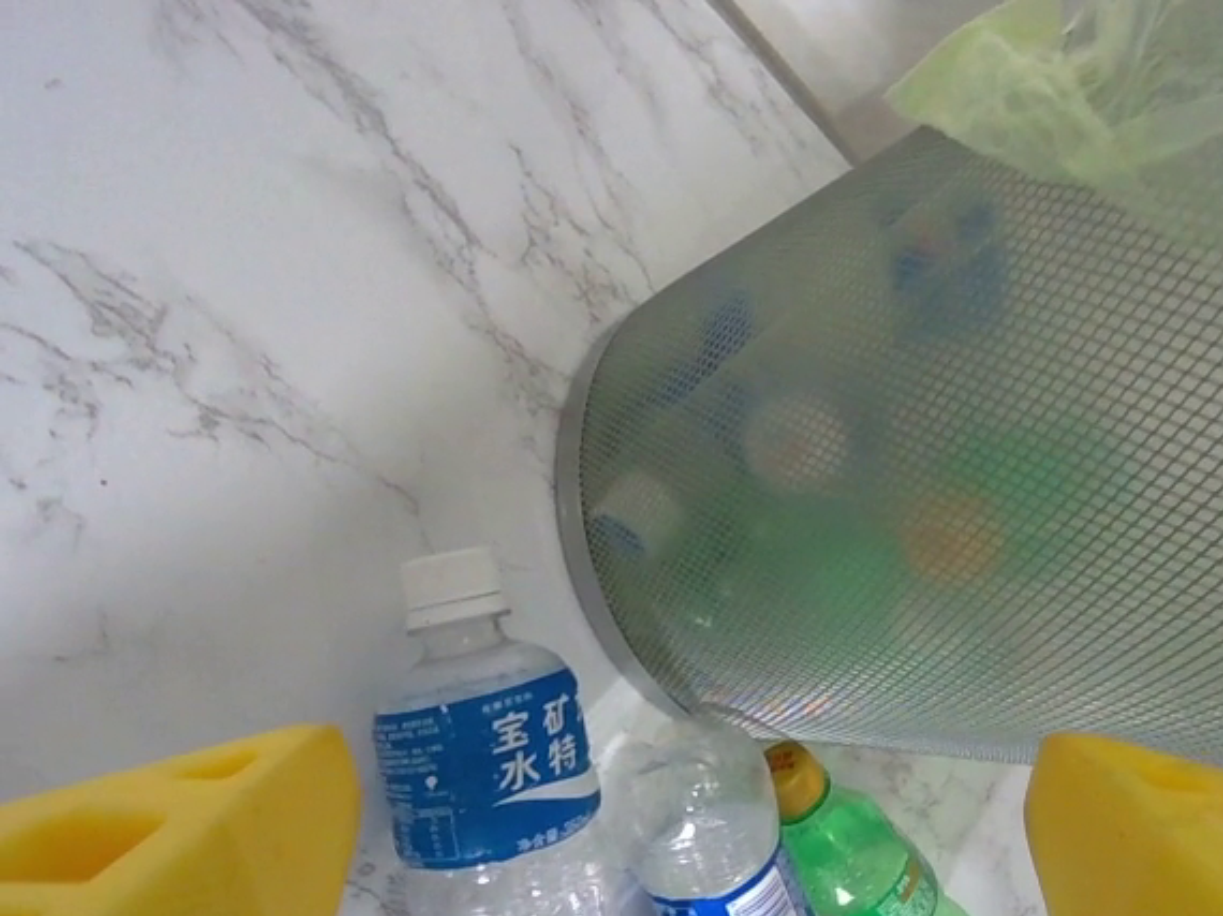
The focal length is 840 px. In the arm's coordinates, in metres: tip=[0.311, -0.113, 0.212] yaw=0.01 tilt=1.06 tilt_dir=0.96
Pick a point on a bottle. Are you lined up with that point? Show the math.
Bottle: pixel (483, 756)
Where the gripper would land if lowered vertically: (179, 747)
Error right in the image ≈ 0.065 m
Error up in the image ≈ -0.002 m
Image right, in the arm's axes = (cos(yaw), sin(yaw)) = (cos(0.01), sin(0.01)) = (1.000, 0.010)
Image up, in the arm's axes = (-sin(yaw), cos(yaw)) = (-0.010, 1.000)
Move = error right × image right + error up × image up = 0.065 × (1.000, 0.010) + (-0.002) × (-0.010, 1.000) = (0.065, -0.001) m
Target = tip + move = (0.311, -0.113) + (0.065, -0.001) = (0.376, -0.114) m
Length of the move = √(0.065² + (-0.001)²) = 0.065 m
Lined up (within 0.02 m)? 0.065 ≥ 0.02, so no
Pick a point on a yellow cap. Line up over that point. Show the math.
Yellow cap: pixel (799, 777)
Where the gripper would land if lowered vertically: (179, 747)
Error right in the image ≈ 0.221 m
Error up in the image ≈ -0.010 m
Image right, in the arm's axes = (cos(yaw), sin(yaw)) = (cos(0.01), sin(0.01)) = (1.000, 0.010)
Image up, in the arm's axes = (-sin(yaw), cos(yaw)) = (-0.010, 1.000)
Move = error right × image right + error up × image up = 0.221 × (1.000, 0.010) + (-0.010) × (-0.010, 1.000) = (0.221, -0.008) m
Target = tip + move = (0.311, -0.113) + (0.221, -0.008) = (0.532, -0.121) m
Length of the move = √(0.221² + (-0.008)²) = 0.221 m
Lined up already (within 0.02 m)? 0.221 ≥ 0.02, so no
